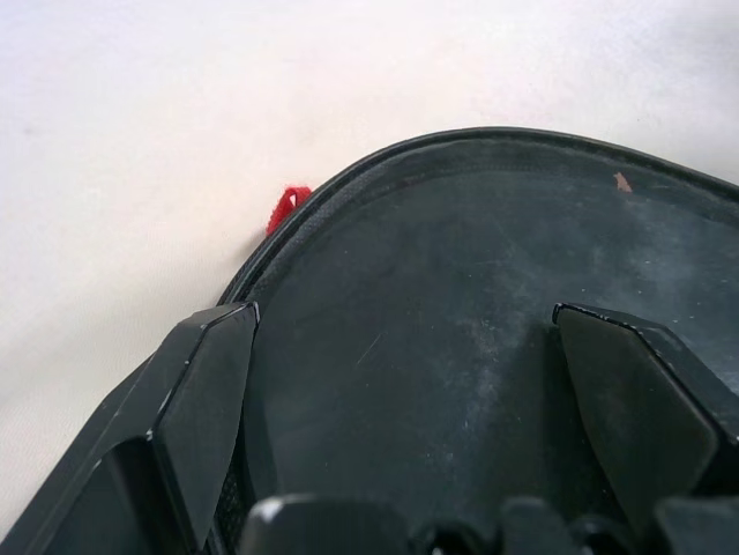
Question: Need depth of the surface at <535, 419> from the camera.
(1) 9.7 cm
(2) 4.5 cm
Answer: (1)

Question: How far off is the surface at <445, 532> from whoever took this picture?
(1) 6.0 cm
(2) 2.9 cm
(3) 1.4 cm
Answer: (1)

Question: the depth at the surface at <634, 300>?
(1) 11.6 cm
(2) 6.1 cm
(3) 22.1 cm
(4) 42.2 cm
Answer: (1)

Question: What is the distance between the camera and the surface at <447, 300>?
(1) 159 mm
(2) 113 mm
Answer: (2)

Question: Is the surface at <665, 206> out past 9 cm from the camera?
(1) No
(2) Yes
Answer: (2)

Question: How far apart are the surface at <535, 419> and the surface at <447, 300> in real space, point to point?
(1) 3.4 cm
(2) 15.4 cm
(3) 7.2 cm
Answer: (1)

